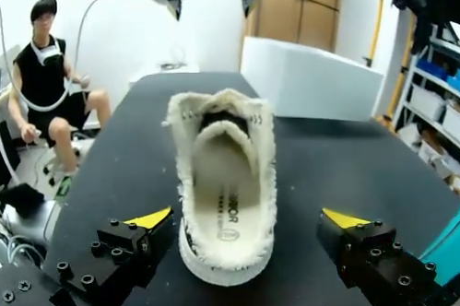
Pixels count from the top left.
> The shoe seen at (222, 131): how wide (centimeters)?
7.1 centimeters
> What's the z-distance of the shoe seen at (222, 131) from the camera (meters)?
0.161 meters
